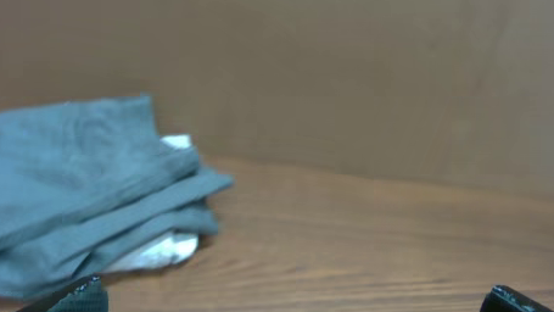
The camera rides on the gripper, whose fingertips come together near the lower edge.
fingers to the grey cloth @ <65, 185> forward along the gripper's pointing direction (cm) = 29.3
sideways alignment to the grey cloth @ <65, 185> (cm) = 24.8 to the left
